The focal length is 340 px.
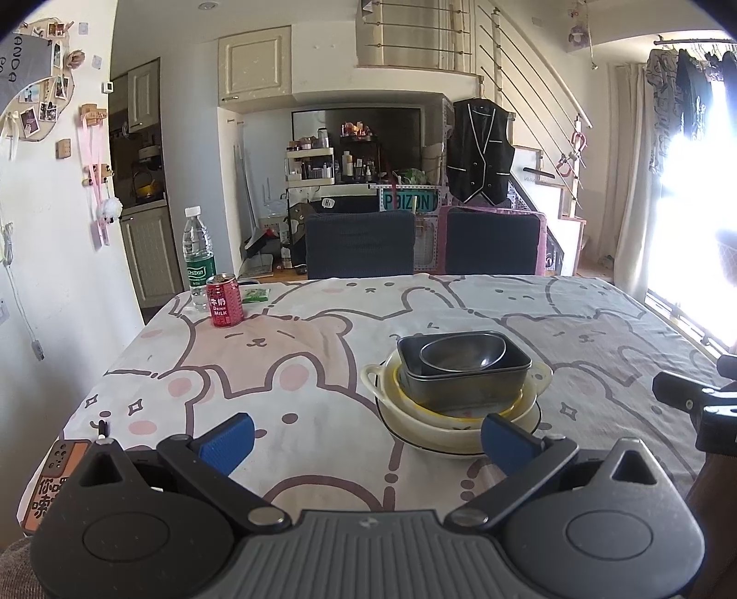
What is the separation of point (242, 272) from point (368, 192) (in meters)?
1.092

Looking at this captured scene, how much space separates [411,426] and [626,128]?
3.460 metres

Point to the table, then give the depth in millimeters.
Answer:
(300, 368), 510 millimeters

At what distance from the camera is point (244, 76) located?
159.0 cm

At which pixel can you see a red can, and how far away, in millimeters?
(225, 300), 608 millimeters

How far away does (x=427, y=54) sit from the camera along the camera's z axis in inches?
73.25

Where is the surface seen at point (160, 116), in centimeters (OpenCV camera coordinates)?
(-139.1, -148.4, 165.2)

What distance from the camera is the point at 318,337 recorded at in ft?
1.938

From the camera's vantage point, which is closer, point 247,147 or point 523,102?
point 523,102

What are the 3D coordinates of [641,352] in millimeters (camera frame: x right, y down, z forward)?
(534, 31, 511)

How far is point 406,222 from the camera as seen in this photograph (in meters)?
1.155

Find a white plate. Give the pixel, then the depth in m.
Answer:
[411, 440], 0.341 m

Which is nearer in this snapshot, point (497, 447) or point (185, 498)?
point (185, 498)

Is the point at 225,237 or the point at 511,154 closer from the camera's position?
the point at 511,154

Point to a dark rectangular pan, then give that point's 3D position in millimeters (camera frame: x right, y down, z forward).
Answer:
[463,376], at (93, 38, 323)

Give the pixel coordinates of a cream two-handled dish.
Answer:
(539, 376)

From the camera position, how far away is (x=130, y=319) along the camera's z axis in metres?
1.131

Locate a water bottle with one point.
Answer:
[198,257]

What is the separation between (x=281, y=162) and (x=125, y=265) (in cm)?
168.7

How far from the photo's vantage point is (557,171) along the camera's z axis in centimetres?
201.0

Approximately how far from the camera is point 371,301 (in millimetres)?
722

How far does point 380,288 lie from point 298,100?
190.1 centimetres

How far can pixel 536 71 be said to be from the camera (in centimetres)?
166.3
